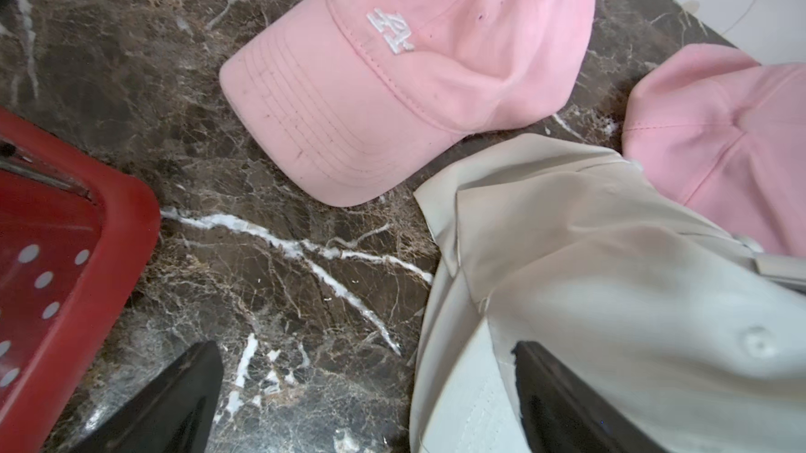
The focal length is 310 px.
[request] How far must the arm move sideways so the gripper is aligned with the white tag near <385, 21>?
[reply] right 0.012 m
[request] How far must I push the gripper forward so the fingertips line up with the white tag near <385, 21>?
[A] 0.137 m
[B] 0.344 m
[C] 0.086 m
[D] 0.217 m
[reply] A
[request] Determine, in the wrist camera frame, whether the TCP must shift up or down to point straight at the white tag near <385, 21>.
[A] up
[B] down
[reply] A
